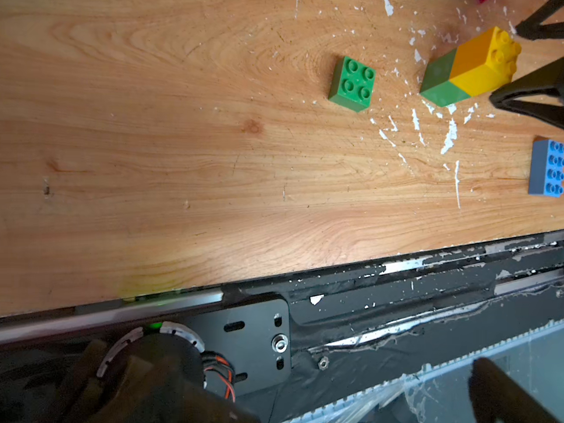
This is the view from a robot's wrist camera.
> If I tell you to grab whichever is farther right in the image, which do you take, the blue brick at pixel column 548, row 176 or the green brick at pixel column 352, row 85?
The blue brick.
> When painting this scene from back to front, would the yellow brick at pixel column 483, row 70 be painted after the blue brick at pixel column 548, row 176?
Yes.
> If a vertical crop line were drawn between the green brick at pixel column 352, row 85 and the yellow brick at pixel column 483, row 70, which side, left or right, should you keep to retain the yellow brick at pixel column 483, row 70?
Right.
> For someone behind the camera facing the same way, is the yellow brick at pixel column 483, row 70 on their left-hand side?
No.
